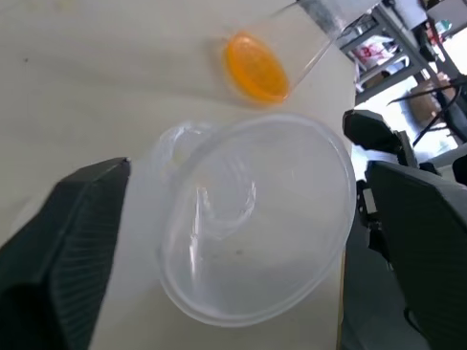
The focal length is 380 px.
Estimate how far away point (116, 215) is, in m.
0.089
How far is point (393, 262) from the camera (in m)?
0.088
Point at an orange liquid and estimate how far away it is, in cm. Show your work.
Position in the image: (255, 70)
Edges: (228, 43), (284, 99)
Size in pixels = √((284 - 228)² + (99 - 43)²) = 79 px
Real size ≈ 7.8 cm
Distance = focal length · real size / size in pixels = 380 · 7.8 / 79 = 37.5 cm
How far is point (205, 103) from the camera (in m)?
0.318
